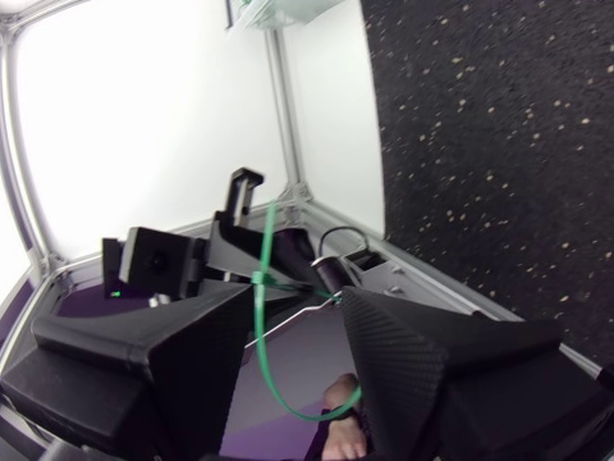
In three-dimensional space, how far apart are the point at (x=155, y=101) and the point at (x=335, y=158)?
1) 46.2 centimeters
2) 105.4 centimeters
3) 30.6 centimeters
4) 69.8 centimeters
1)

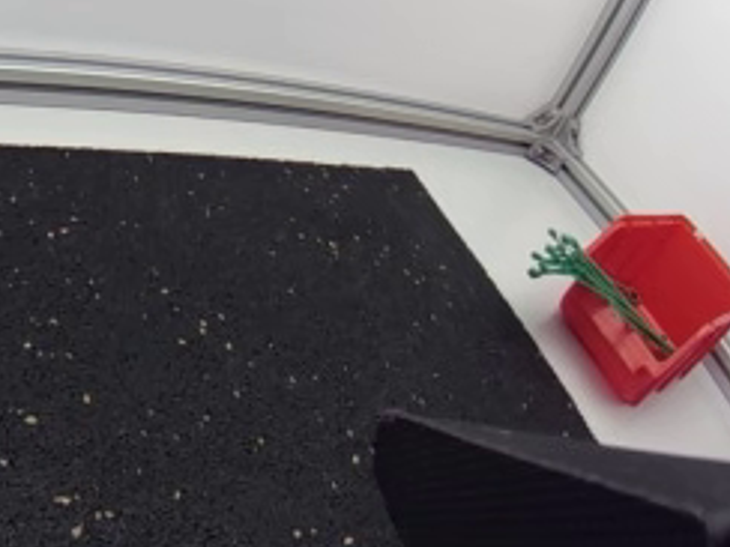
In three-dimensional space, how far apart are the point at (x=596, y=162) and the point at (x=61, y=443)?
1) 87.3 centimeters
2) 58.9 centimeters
1)

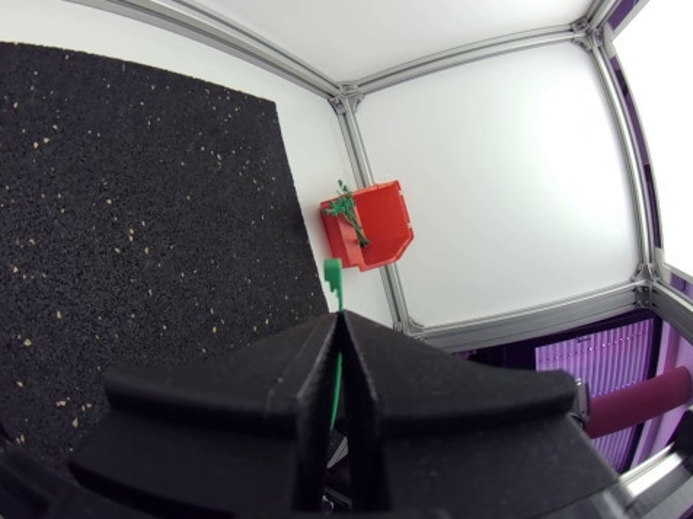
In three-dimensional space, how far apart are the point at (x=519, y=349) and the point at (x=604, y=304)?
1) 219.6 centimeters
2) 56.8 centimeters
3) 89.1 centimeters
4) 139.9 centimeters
4)

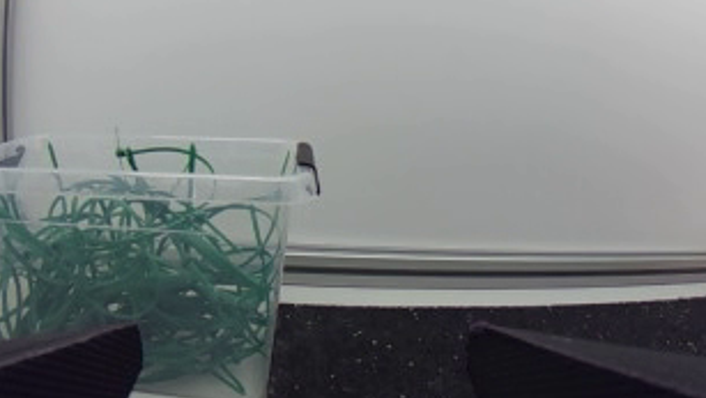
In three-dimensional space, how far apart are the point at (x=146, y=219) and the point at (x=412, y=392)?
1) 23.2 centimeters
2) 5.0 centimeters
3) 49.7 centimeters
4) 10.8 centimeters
1)

